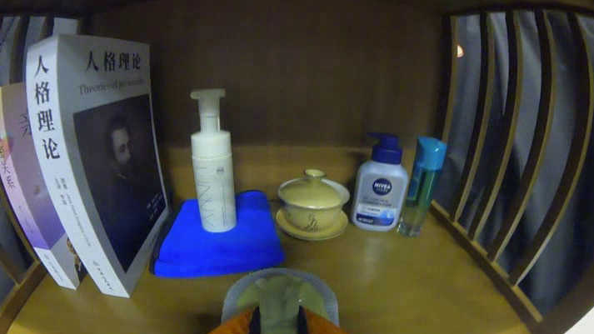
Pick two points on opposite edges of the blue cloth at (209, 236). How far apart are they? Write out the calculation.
True span ~ 12.5 cm
Edge pixels: (161, 244), (275, 227)
Span in the image = sqrt((275 - 161)**2 + (244 - 227)**2) = 115 px
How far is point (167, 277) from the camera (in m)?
0.248
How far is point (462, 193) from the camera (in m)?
0.304
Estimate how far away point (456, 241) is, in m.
0.312
